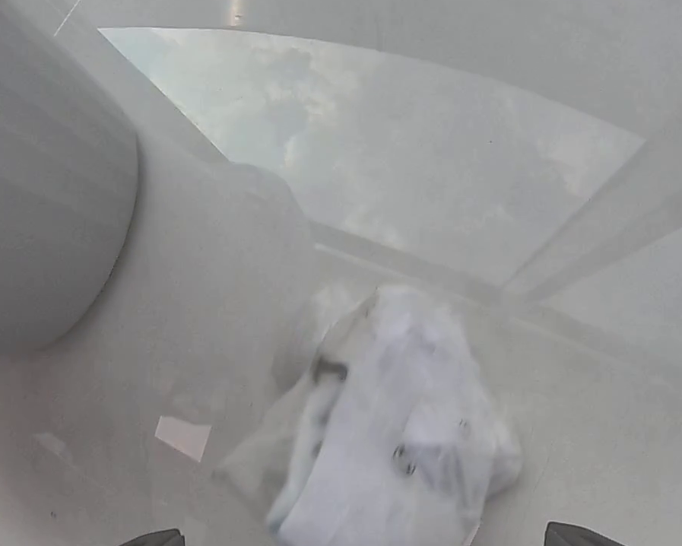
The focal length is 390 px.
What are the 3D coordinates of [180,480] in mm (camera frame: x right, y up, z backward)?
(-96, -117, -202)

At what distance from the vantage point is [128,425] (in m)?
0.218

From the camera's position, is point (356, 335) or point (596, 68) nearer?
point (356, 335)

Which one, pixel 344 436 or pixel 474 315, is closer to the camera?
pixel 344 436

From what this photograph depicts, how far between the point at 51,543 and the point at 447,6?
1.497ft

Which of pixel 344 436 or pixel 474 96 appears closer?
pixel 344 436

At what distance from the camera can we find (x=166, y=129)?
0.858 ft

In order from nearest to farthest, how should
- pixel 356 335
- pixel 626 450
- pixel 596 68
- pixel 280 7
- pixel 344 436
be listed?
pixel 344 436 → pixel 356 335 → pixel 626 450 → pixel 596 68 → pixel 280 7

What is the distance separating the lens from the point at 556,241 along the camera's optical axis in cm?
18.8

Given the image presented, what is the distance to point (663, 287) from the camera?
0.555 feet

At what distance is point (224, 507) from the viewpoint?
192 millimetres

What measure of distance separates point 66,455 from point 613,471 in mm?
338

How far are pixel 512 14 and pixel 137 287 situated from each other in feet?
0.957

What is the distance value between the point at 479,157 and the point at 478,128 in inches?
0.72

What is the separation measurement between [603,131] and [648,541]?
22.5 centimetres

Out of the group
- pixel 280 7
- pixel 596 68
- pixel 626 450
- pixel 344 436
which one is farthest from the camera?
pixel 280 7

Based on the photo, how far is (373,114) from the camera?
0.227 meters

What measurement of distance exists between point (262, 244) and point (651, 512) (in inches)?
10.11

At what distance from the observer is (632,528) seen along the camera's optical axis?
0.143 meters

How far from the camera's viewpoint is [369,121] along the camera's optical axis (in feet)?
0.743

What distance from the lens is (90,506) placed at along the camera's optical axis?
0.688ft

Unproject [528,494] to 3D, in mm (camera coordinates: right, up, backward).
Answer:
(92, -107, -162)

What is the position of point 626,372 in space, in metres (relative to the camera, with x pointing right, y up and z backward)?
(0.144, -0.046, -0.165)
